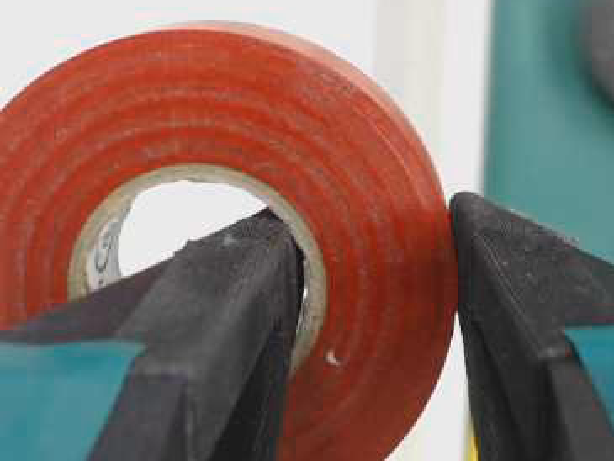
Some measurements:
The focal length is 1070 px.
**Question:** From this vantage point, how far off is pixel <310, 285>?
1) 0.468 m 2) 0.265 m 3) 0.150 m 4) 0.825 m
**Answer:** 3)

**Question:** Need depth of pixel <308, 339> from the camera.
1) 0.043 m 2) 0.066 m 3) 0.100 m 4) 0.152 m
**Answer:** 4)

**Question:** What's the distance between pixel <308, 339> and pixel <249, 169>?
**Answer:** 0.026 m.

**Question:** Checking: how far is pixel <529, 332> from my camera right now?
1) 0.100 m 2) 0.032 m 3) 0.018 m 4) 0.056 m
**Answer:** 1)

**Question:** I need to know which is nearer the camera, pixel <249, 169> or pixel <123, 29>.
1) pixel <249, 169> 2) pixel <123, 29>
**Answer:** 1)

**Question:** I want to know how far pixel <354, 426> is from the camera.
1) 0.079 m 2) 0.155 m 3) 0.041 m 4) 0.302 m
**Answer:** 2)

